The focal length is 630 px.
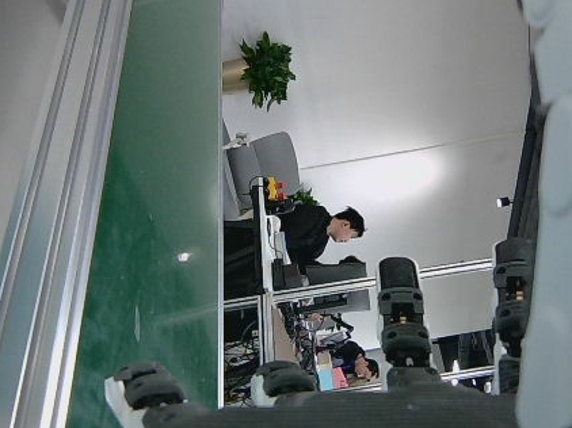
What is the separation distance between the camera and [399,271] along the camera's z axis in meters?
0.250

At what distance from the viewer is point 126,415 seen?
0.679ft

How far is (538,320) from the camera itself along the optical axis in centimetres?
9.9

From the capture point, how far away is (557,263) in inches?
3.80

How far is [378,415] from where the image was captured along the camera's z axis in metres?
0.101

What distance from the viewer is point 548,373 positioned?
0.094m

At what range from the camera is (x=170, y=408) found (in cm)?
19.0

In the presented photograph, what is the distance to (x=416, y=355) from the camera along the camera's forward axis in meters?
0.216

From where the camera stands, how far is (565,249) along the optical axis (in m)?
0.095
